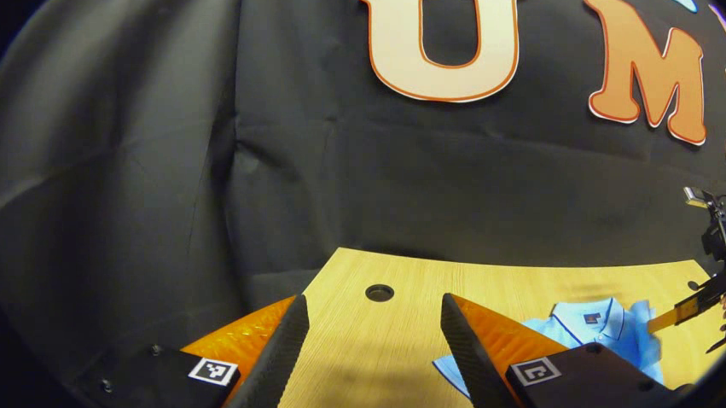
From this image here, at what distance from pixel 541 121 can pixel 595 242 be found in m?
0.309

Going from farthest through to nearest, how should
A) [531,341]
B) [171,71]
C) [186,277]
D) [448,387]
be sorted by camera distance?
[186,277]
[171,71]
[448,387]
[531,341]

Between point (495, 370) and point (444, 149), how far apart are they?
1.493 feet

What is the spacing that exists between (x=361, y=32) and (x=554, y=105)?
396 millimetres

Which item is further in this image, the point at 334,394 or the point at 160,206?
the point at 160,206

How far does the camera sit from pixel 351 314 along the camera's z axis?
459mm

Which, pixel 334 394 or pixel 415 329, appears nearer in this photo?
pixel 334 394

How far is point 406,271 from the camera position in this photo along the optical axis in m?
0.580

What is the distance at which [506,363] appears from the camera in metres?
0.076

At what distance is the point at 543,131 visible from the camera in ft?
1.245

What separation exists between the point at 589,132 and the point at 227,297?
0.826m

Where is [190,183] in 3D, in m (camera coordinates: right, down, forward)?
(-0.322, -0.040, 0.435)

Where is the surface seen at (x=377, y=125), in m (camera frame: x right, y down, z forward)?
(0.028, -0.173, 0.513)

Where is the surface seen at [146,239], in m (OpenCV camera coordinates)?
(-0.422, 0.083, 0.403)

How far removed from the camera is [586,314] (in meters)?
0.334

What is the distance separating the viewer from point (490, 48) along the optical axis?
1.165 ft

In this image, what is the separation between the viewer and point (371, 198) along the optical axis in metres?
0.586

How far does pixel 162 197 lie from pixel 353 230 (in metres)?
0.428

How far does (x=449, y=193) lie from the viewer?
509 millimetres

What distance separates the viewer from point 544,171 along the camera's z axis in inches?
16.09

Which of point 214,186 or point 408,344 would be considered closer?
point 408,344

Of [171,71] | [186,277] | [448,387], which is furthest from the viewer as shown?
[186,277]

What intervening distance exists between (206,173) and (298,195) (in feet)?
0.681
